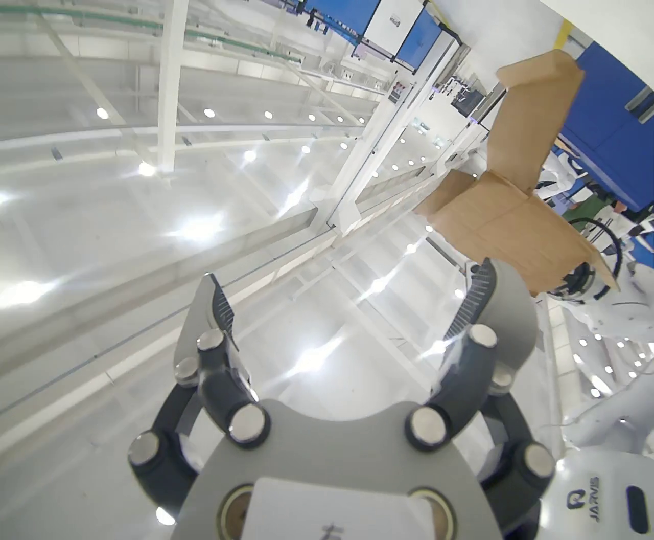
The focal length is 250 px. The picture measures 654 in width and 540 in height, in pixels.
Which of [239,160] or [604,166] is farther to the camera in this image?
[239,160]

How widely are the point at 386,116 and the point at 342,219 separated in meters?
2.459

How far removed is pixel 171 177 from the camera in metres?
4.146

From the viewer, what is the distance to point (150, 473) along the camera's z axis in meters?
0.062

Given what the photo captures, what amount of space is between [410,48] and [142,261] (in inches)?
246.72

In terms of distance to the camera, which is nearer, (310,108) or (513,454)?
(513,454)

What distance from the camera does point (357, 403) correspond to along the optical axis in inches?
155.53

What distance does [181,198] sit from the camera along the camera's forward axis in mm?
4115

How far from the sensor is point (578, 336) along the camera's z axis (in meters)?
5.397

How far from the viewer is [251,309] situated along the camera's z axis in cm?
441.8

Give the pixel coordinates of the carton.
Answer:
(516,204)

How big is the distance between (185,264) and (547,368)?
7501mm

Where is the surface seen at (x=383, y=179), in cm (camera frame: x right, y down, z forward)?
(143.4, -235.3, 714.3)

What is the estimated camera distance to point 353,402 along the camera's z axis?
394.7cm

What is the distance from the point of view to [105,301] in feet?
10.188

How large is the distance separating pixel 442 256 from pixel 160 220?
6463mm

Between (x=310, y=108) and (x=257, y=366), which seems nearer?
(x=257, y=366)

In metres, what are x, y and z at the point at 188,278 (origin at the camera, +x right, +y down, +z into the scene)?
(-2.444, 0.298, 4.022)
